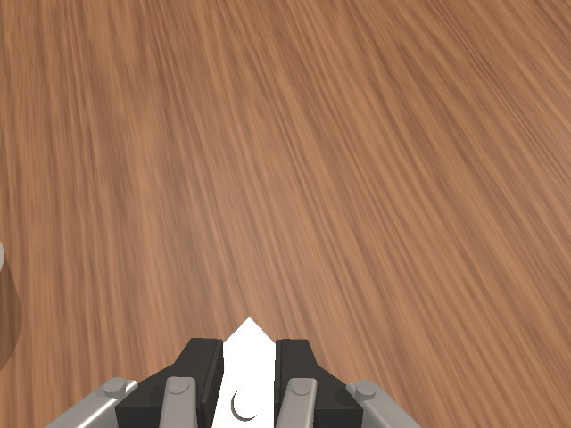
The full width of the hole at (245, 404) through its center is 0.012 meters.
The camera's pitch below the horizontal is 68°.
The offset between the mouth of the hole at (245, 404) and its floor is 0.008 meters.
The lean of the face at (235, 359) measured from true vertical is 90°.
